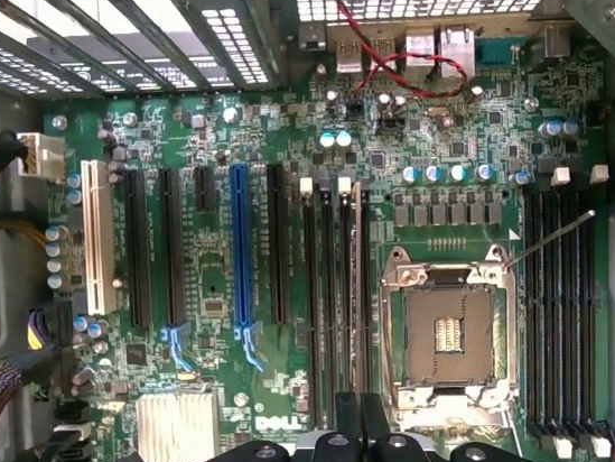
What's the camera depth reading for the spot at 187,408? Measure in millimetres. Looks like 253 millimeters.
camera to the spot at 306,64 distance pls
Measure in millimetres. Estimated at 251 millimeters.
Estimate the distance between the camera and the spot at 220,353. Measure in millimetres. 259 millimeters from the camera.
Is distance camera to the spot at 609,122 smaller than 100 millimeters? Answer yes or no. No
Next, the distance between the spot at 609,122 and the spot at 474,261. Measure in millimetres. I'd say 107 millimeters.
Can you tell how far the spot at 474,261 is from the camera? Measure in millimetres. Roughly 246 millimeters.
Judging from the image, how far is the spot at 210,319 from the spot at 187,408? Measure in millimetres. Around 53 millimeters, point to point.
